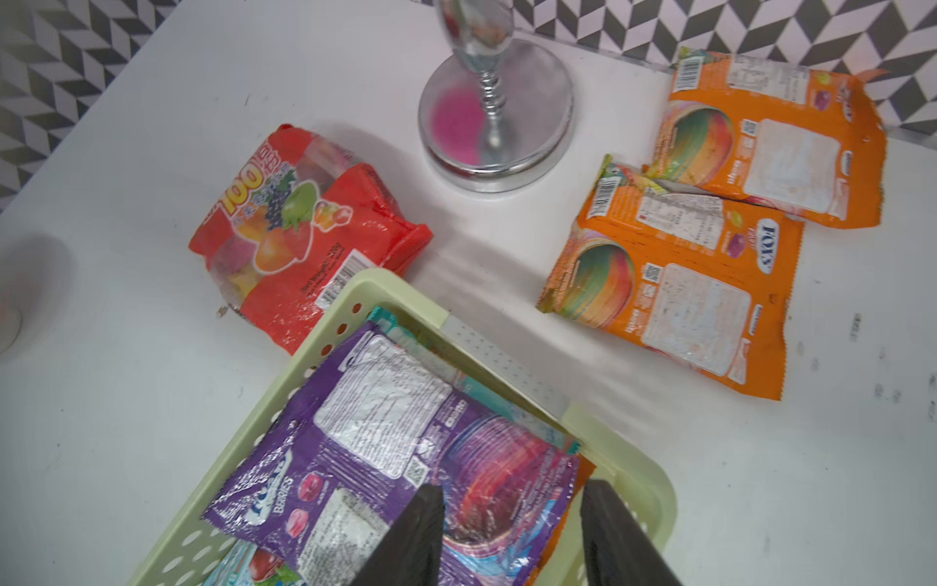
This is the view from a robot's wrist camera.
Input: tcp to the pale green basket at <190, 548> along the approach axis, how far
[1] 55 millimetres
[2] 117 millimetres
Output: 1
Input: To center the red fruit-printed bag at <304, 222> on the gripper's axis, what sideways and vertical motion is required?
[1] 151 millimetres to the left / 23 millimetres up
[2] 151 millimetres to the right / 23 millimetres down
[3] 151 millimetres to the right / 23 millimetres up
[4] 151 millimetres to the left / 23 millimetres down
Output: 1
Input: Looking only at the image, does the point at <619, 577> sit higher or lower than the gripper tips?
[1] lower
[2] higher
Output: 1
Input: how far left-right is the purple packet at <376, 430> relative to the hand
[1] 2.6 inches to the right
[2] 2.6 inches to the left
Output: 2
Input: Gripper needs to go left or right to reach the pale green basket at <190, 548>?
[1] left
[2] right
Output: 1
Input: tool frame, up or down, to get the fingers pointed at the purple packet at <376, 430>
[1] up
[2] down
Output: 2
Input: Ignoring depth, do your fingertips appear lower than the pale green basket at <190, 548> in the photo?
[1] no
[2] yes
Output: 1
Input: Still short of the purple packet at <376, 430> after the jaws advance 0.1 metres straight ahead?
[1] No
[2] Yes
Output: 1
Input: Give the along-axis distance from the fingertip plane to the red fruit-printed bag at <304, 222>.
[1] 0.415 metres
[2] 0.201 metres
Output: 2
